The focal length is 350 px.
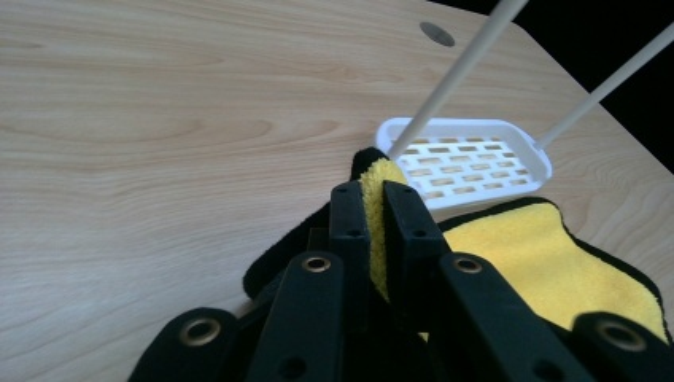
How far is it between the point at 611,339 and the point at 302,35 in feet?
0.990

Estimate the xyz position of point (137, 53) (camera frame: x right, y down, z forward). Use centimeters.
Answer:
(-12.5, -8.7, 21.5)

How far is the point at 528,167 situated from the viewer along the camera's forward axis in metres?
0.283

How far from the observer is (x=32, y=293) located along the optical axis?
12.6cm

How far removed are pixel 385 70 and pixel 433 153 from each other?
4.40 inches

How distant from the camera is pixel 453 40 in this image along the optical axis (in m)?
0.427

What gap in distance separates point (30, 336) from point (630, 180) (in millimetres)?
508

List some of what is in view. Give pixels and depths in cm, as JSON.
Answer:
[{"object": "tray", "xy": [476, 159], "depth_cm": 26.5}, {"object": "cloth", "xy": [375, 209], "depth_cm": 10.2}]

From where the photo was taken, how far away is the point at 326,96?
0.262 m

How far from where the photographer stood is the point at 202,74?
0.741ft

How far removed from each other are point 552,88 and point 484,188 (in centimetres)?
31.3

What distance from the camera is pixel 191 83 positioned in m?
0.217

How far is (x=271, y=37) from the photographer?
11.03 inches

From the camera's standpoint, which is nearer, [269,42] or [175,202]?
[175,202]

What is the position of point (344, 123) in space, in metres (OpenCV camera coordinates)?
(0.005, -0.049, 0.251)

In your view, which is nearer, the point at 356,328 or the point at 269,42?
the point at 356,328

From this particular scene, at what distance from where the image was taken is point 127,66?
0.206m

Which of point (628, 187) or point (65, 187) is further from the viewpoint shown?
point (628, 187)
